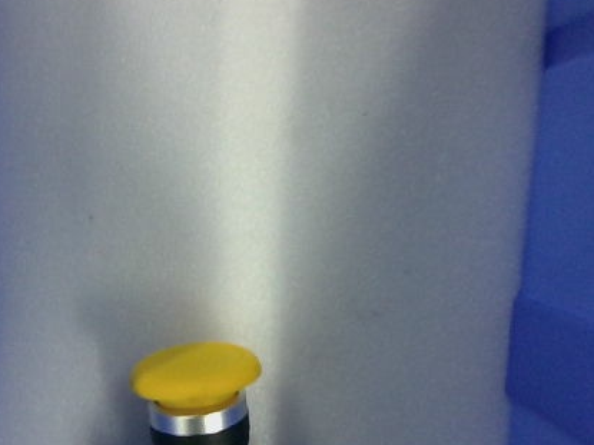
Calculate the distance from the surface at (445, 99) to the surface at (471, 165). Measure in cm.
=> Approx. 2.3 cm.
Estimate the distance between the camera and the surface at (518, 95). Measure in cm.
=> Approx. 22.0 cm.
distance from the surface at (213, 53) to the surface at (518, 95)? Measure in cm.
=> Approx. 9.8 cm.
